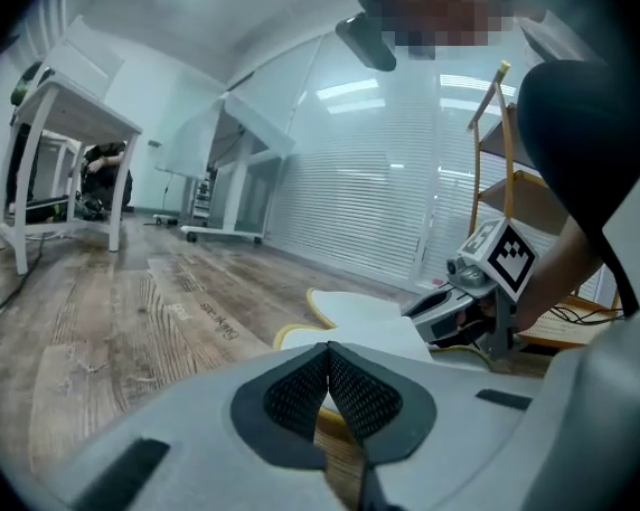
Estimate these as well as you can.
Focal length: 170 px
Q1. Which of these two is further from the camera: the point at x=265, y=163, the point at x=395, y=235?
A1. The point at x=265, y=163 is further away.

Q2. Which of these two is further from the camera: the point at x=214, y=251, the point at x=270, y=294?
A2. The point at x=214, y=251 is further away.

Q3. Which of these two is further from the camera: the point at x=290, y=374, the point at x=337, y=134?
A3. The point at x=337, y=134 is further away.

